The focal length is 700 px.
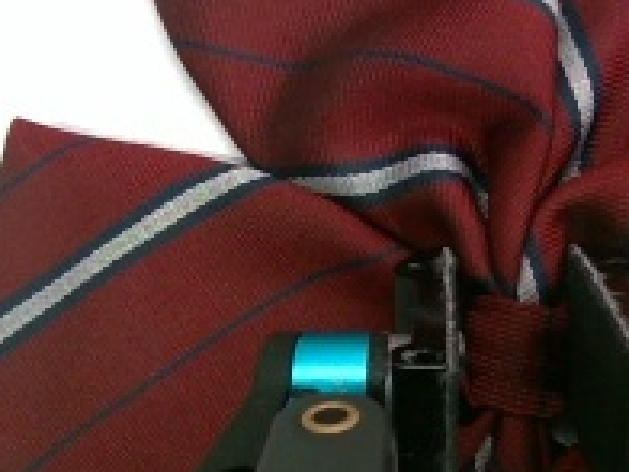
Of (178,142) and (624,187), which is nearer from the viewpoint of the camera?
(624,187)

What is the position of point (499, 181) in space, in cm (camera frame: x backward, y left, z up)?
(-8.8, -2.4, 0.7)

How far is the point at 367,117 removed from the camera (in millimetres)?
92

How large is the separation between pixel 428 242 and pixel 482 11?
0.100ft

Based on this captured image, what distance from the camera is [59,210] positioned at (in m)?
0.109

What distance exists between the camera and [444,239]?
0.091 meters

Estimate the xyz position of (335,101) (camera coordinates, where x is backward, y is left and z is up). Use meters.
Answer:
(-0.093, -0.003, 0.017)

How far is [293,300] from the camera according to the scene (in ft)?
0.317

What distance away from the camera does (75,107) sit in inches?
5.13

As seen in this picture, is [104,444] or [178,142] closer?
[104,444]

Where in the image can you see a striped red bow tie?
(402, 136)

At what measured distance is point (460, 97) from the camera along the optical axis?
89 millimetres

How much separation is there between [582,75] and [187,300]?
0.199ft

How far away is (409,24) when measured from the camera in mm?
91

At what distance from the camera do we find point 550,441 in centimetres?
8.7

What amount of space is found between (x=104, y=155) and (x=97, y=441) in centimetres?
4.9

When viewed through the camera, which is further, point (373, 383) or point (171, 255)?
point (171, 255)
